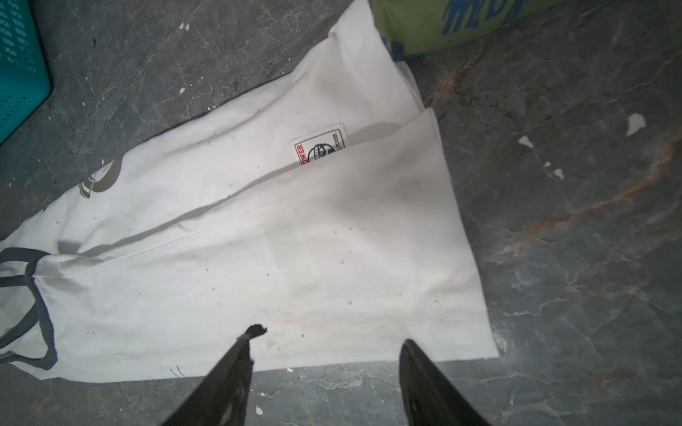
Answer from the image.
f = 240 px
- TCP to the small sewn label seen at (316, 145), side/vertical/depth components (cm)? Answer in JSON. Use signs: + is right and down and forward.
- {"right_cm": -0.7, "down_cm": -4.9, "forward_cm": 11.7}
